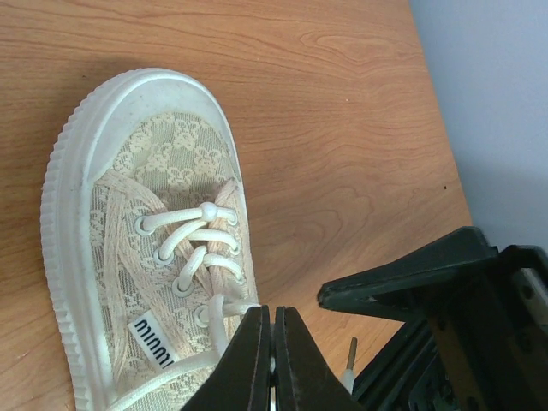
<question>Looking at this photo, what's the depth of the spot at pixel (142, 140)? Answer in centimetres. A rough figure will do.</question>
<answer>15 centimetres.</answer>
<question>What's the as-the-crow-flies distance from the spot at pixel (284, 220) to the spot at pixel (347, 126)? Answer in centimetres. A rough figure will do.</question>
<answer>15 centimetres.</answer>
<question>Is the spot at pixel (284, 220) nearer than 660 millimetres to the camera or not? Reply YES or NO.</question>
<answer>YES.</answer>
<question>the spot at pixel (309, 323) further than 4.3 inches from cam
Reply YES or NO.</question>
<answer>YES.</answer>
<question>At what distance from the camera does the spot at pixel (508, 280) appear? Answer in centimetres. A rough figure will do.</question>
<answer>15 centimetres.</answer>
